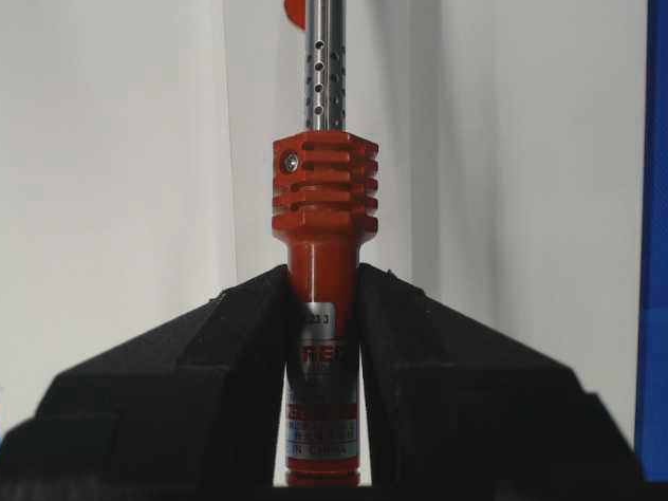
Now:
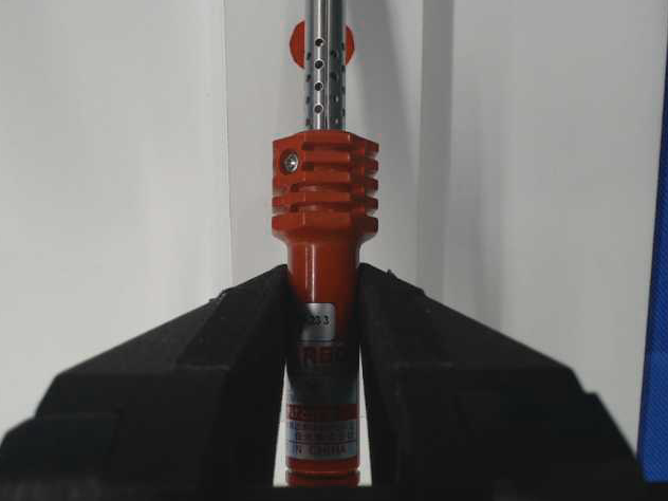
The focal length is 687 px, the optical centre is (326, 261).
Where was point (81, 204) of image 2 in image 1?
[96, 175]
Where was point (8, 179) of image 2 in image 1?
[27, 152]
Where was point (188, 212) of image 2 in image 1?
[197, 181]
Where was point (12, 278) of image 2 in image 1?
[31, 247]
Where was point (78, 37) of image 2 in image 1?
[91, 17]
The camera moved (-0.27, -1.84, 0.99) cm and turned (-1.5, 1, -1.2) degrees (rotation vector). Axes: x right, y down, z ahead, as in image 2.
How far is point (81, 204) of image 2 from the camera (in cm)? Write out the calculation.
In image 1: (96, 175)
Lens distortion: small
Without the rotation = (96, 175) rotated by (1.5, -1, 1.2) degrees = (84, 151)
Parallax in y = 151 - 204 = -53 px
Pixels from centre = 151 - 261 = -110 px
Depth = (focal length × move down - pixels from centre × move ahead) / parallax = (687 × (-1.84) - (-110) × 0.99) / (-53) = (-1264.08 - (-108.9)) / (-53) = -1155.18 / (-53) = 21.8 cm
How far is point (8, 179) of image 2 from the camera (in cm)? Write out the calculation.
In image 1: (27, 152)
Lens distortion: small
Without the rotation = (27, 152) rotated by (1.5, -1, 1.2) degrees = (14, 126)
Parallax in y = 126 - 179 = -53 px
Pixels from centre = 126 - 261 = -135 px
Depth = (focal length × move down - pixels from centre × move ahead) / parallax = (687 × (-1.84) - (-135) × 0.99) / (-53) = (-1264.08 - (-133.65)) / (-53) = -1130.43 / (-53) = 21.3 cm
